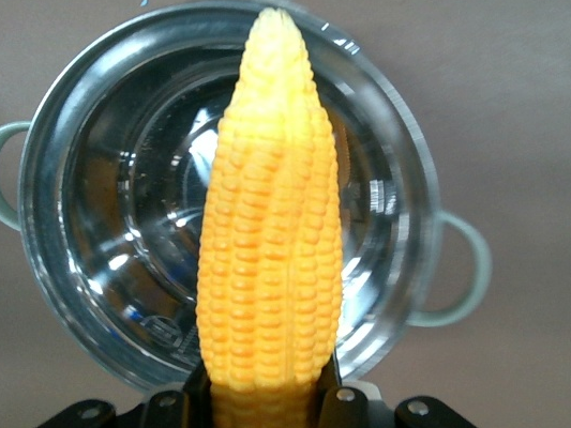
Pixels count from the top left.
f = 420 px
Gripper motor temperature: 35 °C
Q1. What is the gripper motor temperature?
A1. 35 °C

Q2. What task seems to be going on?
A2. The gripper seems to be putting an ear of corn into a metal pot or taking it out.

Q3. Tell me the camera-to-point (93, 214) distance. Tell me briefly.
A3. 26.8cm, roughly.

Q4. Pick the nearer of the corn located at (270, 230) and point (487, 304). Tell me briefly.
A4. The corn located at (270, 230) is in front.

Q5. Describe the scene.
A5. A gripper with dark fingers holds a yellow ear of corn over a shiny metal pot. The pot has two pale green handles and sits on a plain grayish-brown surface.

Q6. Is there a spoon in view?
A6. No, there is no spoon in view.

